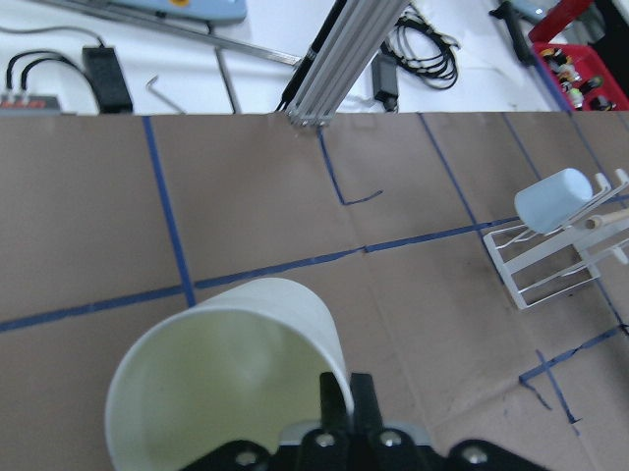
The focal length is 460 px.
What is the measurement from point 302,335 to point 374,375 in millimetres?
491

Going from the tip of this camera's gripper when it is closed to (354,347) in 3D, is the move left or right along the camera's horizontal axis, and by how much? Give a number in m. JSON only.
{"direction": "right", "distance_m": 0.038}

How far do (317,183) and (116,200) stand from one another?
0.297 metres

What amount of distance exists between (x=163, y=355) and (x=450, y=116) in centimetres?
85.8

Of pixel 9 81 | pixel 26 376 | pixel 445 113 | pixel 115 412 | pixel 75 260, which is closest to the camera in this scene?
pixel 115 412

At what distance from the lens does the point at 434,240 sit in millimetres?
786

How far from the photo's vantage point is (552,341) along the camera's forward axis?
2.550 feet

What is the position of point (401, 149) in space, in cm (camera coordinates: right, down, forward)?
(15.4, -16.0, 82.9)

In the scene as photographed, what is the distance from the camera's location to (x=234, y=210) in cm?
64.7

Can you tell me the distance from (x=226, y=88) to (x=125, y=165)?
37.1cm

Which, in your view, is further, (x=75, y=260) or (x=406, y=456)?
(x=75, y=260)

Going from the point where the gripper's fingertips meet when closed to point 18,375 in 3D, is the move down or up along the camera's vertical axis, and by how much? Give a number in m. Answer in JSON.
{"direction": "down", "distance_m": 0.078}

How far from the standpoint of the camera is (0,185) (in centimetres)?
53.7

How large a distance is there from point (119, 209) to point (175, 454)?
472mm

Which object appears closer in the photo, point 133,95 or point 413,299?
point 413,299

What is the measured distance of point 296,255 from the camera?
658mm

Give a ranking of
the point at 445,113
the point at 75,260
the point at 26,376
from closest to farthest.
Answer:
1. the point at 26,376
2. the point at 75,260
3. the point at 445,113

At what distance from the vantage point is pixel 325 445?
0.362ft

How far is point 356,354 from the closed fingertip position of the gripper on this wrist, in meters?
0.468

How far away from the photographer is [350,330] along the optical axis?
0.637 m

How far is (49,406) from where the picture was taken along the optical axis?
438 millimetres

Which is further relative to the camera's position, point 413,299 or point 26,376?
point 413,299

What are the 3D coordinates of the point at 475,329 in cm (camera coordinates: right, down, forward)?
(25.0, 14.6, 72.2)

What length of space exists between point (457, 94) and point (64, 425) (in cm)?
118.2

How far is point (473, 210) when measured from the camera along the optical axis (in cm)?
82.5

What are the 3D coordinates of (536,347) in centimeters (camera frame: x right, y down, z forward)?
(36.1, 18.2, 75.1)

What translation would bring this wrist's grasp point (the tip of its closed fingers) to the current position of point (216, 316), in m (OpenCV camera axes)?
(-0.057, -0.022, 0.043)
